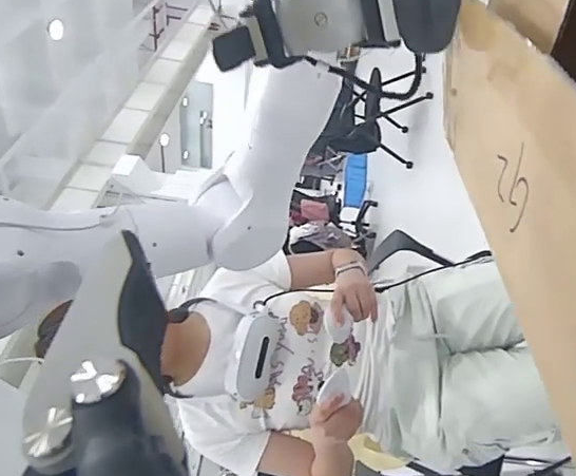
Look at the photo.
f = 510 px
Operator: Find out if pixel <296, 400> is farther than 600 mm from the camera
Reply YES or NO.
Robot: YES
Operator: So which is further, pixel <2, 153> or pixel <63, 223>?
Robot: Pixel <2, 153> is the farther one.
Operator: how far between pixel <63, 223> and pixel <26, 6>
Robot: 5462 mm
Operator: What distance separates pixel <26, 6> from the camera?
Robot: 5080 mm from the camera.
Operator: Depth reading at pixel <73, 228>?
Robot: Approximately 564 mm.
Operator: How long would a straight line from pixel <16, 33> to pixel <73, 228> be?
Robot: Just about 5370 mm.
